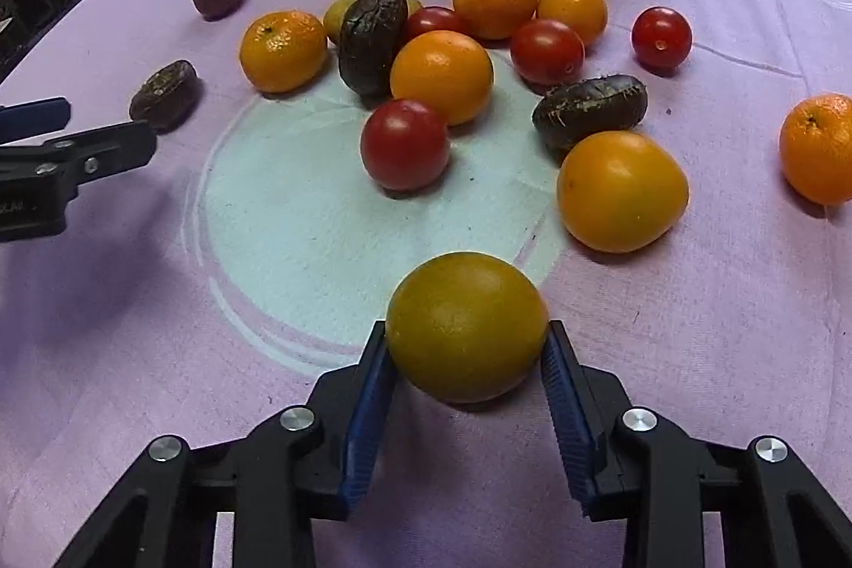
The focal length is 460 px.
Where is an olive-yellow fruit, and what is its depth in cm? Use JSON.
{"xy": [466, 326], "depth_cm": 9.6}
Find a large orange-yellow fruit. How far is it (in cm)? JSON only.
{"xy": [620, 191], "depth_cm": 12.1}
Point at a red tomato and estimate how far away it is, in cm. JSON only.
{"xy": [403, 143], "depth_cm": 14.1}
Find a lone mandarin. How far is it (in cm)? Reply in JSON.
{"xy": [830, 147], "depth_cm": 12.4}
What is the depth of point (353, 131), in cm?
17.8
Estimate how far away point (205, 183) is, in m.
0.17
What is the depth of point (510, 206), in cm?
15.4
